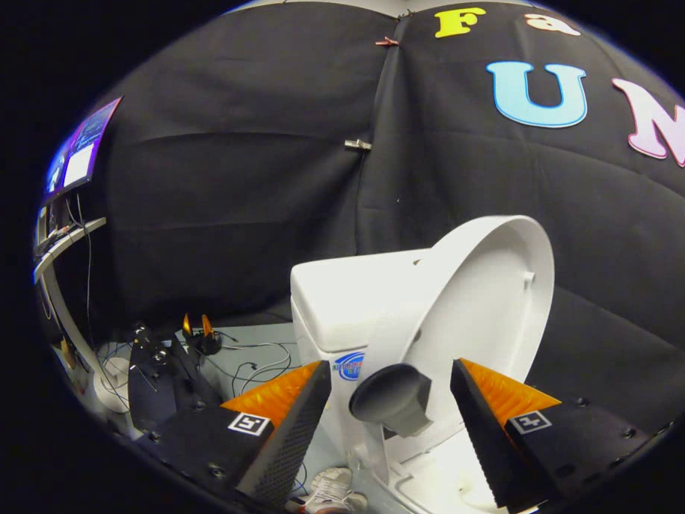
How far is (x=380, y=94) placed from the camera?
2.987ft

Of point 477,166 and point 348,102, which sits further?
point 348,102

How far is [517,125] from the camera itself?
1.543 feet

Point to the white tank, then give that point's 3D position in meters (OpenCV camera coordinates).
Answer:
(351, 297), at (0.006, 0.038, 0.197)

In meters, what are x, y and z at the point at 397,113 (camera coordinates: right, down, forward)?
(0.207, -0.760, 0.923)

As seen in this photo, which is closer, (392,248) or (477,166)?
(477,166)

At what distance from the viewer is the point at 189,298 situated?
3.118ft

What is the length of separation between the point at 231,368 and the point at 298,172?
98.3 centimetres

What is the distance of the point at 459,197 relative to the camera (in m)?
0.722

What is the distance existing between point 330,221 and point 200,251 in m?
0.600

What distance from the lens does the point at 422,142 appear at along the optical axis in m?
0.849

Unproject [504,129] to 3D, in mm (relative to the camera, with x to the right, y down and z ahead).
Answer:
(448, -453, 516)

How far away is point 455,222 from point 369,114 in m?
0.708

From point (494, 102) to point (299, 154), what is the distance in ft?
2.478

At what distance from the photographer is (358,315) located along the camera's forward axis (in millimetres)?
180

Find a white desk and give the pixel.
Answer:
(66,245)

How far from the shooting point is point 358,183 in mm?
1091

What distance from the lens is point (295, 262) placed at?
110.7 centimetres

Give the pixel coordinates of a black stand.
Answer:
(160, 372)

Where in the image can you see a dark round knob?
[392, 398]

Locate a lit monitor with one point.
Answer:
(78, 150)

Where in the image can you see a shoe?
(332,490)
